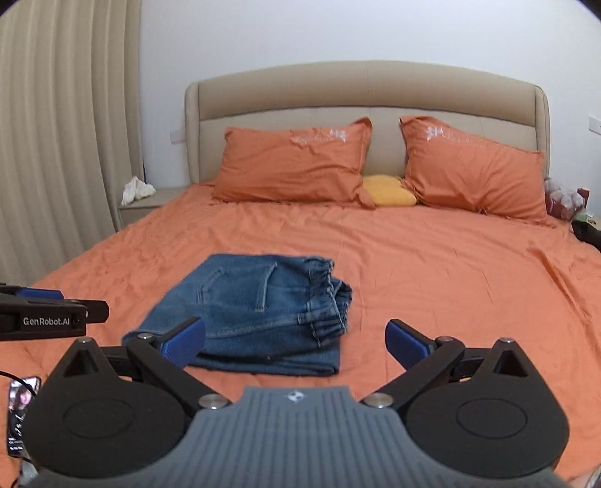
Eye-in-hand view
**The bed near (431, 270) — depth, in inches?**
23.3 inches

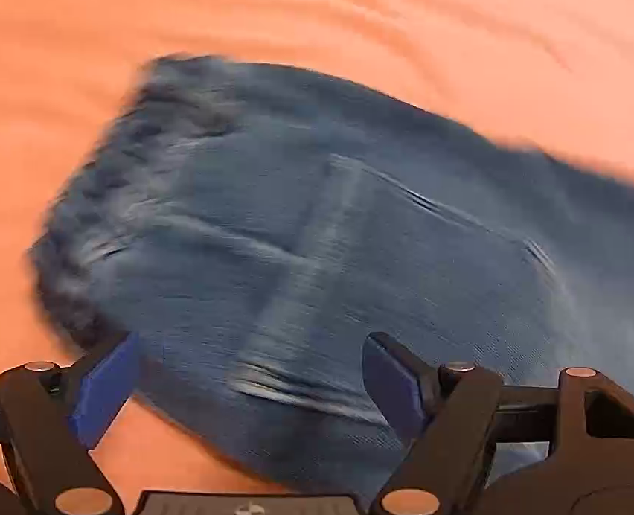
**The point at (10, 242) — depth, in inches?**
9.4 inches

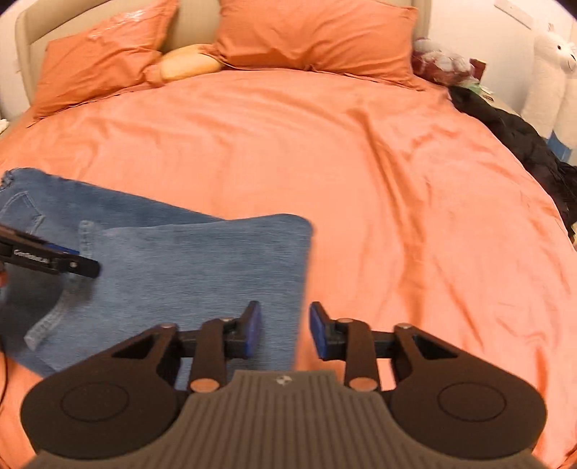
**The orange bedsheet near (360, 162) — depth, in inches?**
14.7 inches

